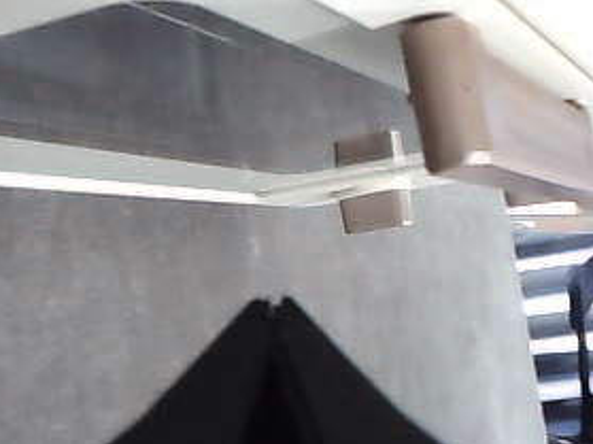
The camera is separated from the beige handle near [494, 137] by 7in.
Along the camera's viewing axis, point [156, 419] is 4in out.
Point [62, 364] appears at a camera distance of 14in.
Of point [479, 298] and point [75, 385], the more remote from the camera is point [479, 298].
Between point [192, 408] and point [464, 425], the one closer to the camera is point [192, 408].
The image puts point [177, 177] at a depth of 14in.
